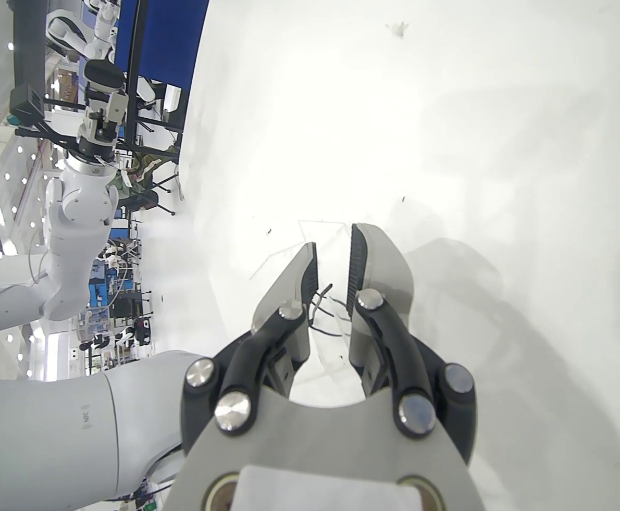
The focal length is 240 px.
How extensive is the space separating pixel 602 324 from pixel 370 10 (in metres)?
0.23

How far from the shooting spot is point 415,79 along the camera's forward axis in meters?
0.13

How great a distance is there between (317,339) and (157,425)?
40.1 cm

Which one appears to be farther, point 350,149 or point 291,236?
point 291,236

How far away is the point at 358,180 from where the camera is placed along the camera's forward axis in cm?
17.2

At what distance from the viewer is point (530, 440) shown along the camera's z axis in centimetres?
10.3

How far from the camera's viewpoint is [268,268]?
0.915ft

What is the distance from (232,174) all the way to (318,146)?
0.19 metres

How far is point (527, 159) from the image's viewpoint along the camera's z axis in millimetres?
92

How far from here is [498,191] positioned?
10.2 cm

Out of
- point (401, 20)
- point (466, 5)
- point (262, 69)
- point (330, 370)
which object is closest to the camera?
point (466, 5)

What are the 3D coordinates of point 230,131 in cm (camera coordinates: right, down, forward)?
(-11.9, -19.2, 35.5)

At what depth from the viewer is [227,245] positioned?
364 millimetres

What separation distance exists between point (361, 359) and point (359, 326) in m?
0.01

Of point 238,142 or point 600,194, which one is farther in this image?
point 238,142

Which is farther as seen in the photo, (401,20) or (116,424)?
(116,424)

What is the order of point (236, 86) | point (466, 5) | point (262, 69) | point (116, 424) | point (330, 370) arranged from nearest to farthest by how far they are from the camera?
point (466, 5) < point (330, 370) < point (262, 69) < point (236, 86) < point (116, 424)

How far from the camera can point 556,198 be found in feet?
0.28

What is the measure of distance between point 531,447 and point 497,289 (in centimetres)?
7.1

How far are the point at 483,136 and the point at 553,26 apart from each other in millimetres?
47

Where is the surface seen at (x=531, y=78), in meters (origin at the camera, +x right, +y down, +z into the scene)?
(0.100, -0.079, 0.088)

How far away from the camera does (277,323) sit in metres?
0.08

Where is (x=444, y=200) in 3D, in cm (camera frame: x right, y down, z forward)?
(7.7, -3.2, 12.3)
